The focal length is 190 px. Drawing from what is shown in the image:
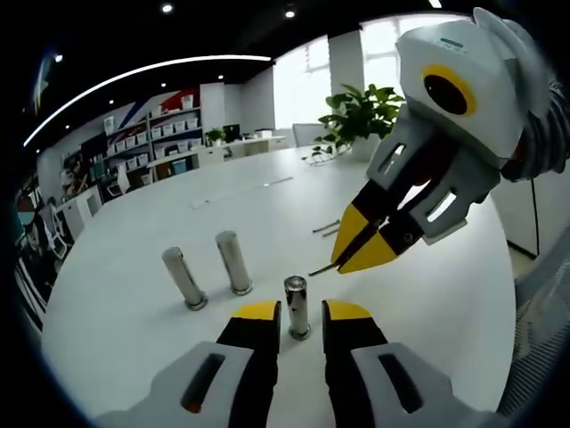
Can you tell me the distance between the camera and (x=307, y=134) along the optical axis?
63.15 inches

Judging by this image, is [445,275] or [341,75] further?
[341,75]

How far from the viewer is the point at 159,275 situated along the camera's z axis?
19.3cm

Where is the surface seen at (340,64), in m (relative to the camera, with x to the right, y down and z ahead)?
(0.702, -2.432, 2.201)

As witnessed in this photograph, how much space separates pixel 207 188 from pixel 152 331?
1.546ft

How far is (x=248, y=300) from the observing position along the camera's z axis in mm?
169

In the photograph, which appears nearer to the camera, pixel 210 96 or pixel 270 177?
pixel 270 177

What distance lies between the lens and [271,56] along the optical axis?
11.385 feet

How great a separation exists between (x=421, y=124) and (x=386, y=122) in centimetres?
70.7

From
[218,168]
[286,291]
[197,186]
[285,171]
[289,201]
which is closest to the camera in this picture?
[286,291]

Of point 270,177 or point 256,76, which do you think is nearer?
point 270,177

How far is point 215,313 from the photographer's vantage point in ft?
0.496

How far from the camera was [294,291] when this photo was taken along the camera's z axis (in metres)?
0.104

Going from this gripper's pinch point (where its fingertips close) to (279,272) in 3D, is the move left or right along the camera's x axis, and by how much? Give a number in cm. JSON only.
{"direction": "left", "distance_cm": 2.3}

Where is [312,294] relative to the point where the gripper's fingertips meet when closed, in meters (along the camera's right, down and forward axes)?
(0.012, 0.016, 0.057)

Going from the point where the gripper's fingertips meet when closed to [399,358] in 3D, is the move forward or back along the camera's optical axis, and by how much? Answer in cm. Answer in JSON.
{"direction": "back", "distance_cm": 6.9}

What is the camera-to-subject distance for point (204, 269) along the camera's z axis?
0.679 ft

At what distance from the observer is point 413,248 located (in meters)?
0.221

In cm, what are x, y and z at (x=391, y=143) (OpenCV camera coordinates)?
(6.4, -5.0, 10.9)

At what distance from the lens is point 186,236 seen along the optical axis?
0.278 metres

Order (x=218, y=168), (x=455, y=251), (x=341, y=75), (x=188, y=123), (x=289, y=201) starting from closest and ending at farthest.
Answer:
(x=455, y=251) → (x=289, y=201) → (x=218, y=168) → (x=341, y=75) → (x=188, y=123)

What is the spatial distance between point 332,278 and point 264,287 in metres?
0.072

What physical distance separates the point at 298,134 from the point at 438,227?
1665 mm

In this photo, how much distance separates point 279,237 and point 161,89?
239.74 inches

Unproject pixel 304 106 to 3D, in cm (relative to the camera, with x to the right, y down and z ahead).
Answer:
(16.0, -229.6, 340.7)

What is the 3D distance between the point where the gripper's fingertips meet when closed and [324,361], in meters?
0.051

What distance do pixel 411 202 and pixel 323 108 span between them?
3.598 metres
